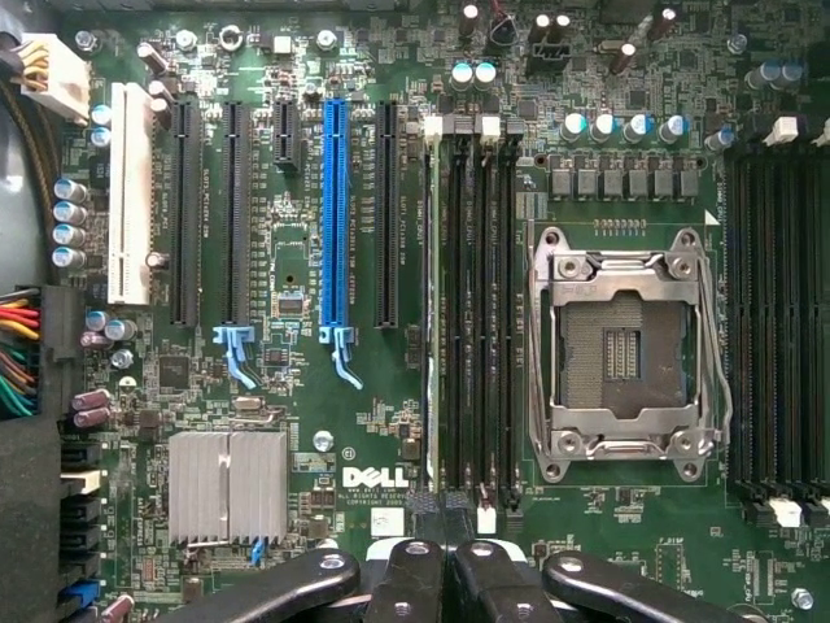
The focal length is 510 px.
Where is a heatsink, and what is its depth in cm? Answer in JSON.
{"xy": [228, 476], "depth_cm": 20.0}
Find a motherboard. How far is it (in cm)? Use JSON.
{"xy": [485, 256], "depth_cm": 20.9}
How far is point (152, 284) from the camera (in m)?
0.210
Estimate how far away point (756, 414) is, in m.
0.207
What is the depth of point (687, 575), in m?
0.209
